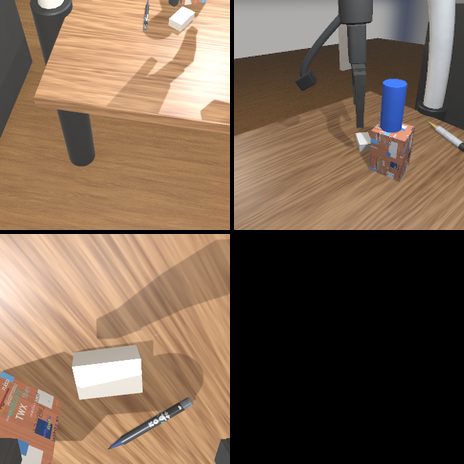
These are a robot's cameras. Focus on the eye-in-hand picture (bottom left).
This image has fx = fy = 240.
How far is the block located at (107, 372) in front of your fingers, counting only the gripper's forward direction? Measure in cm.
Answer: 6.6 cm
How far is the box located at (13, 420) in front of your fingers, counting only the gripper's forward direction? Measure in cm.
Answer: 4.4 cm
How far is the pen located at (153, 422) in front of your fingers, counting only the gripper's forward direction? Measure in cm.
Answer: 8.1 cm
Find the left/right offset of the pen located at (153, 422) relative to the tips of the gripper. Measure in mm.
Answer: Right 41 mm
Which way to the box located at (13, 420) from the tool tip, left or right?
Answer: Left
